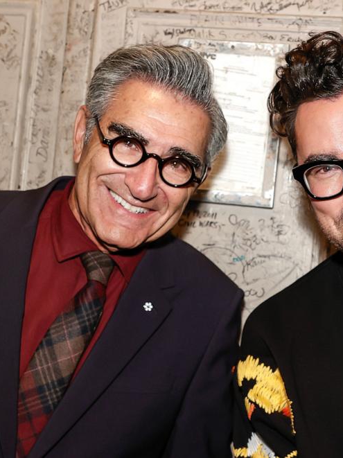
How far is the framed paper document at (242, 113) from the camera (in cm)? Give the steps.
Edges: (233, 41), (218, 203)
True span ≈ 24.8 cm
Apparent span = √((233 - 218)² + (203 - 41)²) = 163 px
Focal length ≈ 640 px
Distance = focal length × true span / apparent span = 640 × 24.8 / 163 = 97.4 cm
